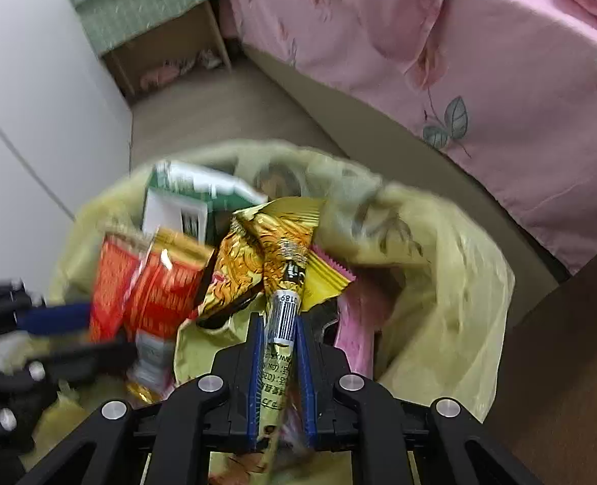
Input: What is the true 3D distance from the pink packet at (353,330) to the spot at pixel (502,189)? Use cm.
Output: It's about 32.5 cm.
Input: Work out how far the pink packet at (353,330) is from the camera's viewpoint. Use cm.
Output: Roughly 13.8 cm from the viewpoint.
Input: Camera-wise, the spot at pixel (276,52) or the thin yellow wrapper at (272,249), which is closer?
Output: Pretty sure it's the thin yellow wrapper at (272,249).
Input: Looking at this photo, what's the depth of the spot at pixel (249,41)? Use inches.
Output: It's about 45.3 in away.
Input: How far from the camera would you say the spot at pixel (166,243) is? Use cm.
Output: Approximately 13.0 cm.
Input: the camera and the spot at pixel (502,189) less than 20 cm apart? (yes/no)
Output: no
